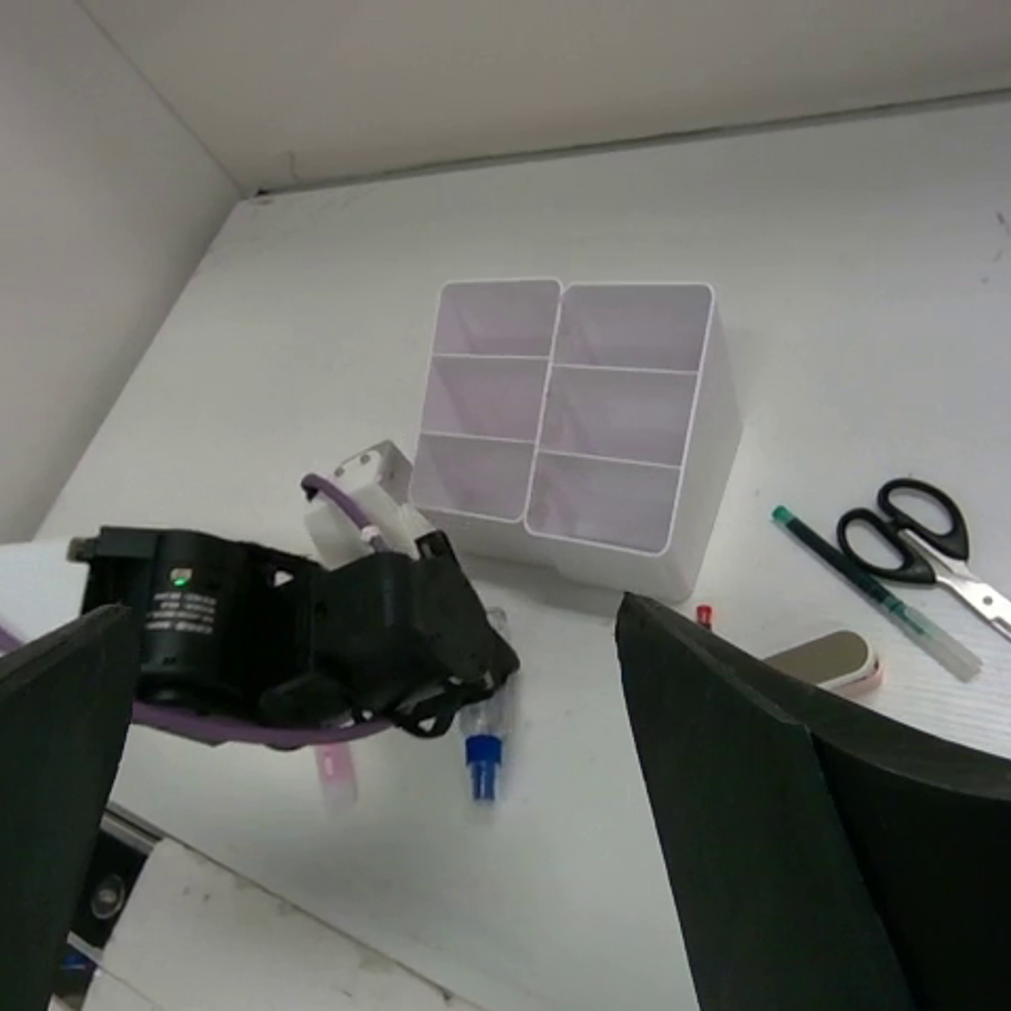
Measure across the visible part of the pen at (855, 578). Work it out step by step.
Actual span ≈ 13.8 cm
Opposite edges: (774, 513), (973, 672)
Span in the image = sqrt((973 - 774)^2 + (672 - 513)^2) = 255 px
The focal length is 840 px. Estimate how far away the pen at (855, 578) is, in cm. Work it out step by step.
Distance = focal length * actual span / span in the image = 840 * 13.8 / 255 = 45.5 cm
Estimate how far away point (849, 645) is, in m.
0.43
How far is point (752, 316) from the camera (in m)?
0.61
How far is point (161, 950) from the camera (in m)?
0.58
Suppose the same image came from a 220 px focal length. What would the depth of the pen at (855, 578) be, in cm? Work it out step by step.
Distance = focal length * actual span / span in the image = 220 * 13.8 / 255 = 11.9 cm
